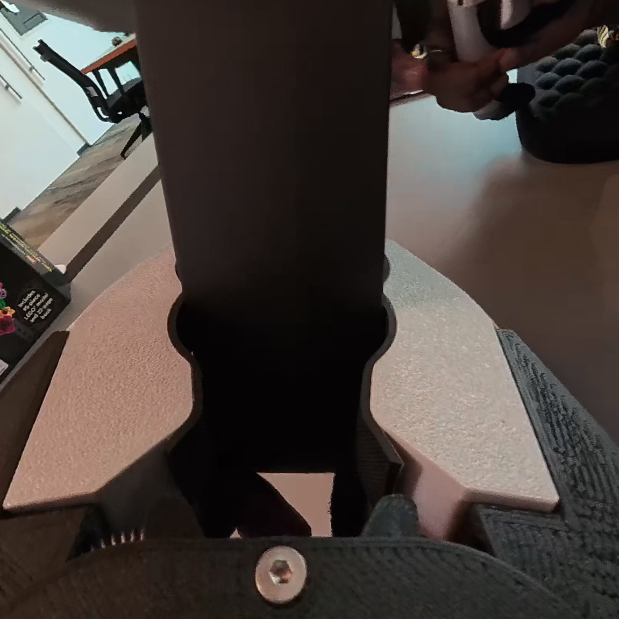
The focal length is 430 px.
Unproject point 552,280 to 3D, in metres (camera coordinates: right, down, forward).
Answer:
(0.107, -0.014, 0.199)

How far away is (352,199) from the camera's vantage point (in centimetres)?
8.3

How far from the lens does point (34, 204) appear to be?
4.133 metres

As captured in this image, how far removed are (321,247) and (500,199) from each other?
0.195 meters

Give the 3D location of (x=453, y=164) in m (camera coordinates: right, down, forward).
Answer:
(0.095, -0.097, 0.285)

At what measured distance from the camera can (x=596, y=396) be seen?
0.162m

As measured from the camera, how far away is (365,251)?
89 mm

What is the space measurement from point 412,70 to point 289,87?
162 millimetres

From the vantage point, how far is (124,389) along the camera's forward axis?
0.077 metres

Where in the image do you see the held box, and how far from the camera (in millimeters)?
(272, 106), 75 millimeters

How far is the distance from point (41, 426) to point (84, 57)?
5998mm

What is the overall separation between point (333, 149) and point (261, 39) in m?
0.022

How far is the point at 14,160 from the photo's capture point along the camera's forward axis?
414.2cm

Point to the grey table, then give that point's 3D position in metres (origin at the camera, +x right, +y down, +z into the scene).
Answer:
(607, 263), at (0.127, -0.021, 0.192)

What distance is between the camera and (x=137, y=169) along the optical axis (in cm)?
64.2

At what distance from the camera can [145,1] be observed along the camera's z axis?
0.219 feet
